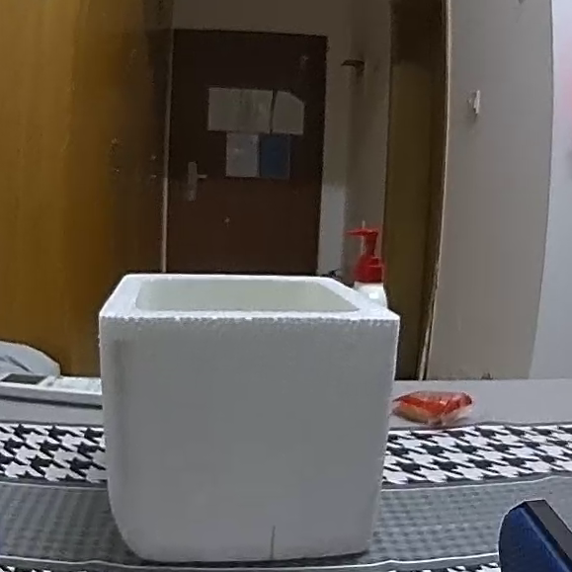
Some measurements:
Do you know how wide the white foam box is? Use cm. No need to be exact. Number only. 17
How far back from the lens is the white foam box? Use cm. No need to be exact. Number only. 35
So how far away from us is the white remote in this picture? Use cm. No need to be exact. Number only. 64
